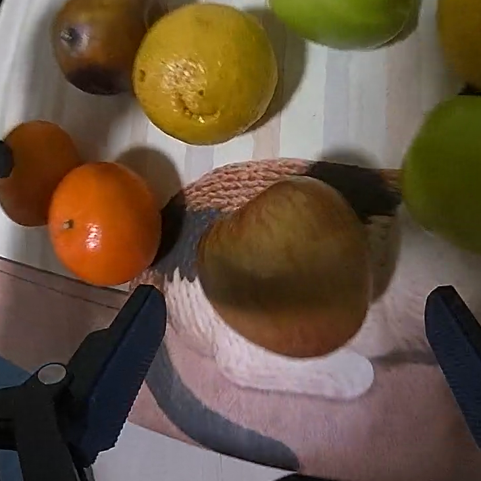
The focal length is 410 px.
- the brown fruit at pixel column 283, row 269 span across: 0.057 metres.
